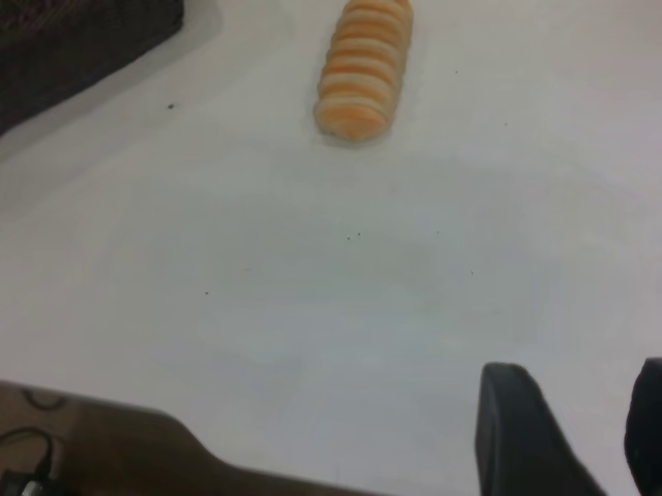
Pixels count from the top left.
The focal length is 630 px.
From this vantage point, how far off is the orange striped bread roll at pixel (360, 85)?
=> 482 millimetres
